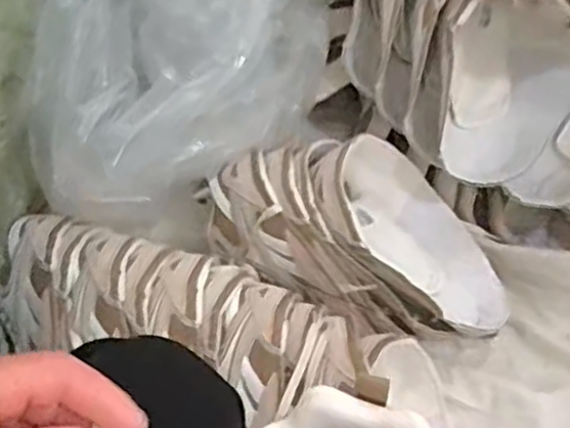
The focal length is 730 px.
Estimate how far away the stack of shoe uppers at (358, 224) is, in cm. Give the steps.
Opposite edges: (208, 181), (507, 319)
Real size: about 32.8 cm
Size in the image = sqrt((507 - 208)^2 + (319 - 181)^2) = 329 px
Depth = focal length * real size / size in the image = 730 * 32.8 / 329 = 72.8 cm
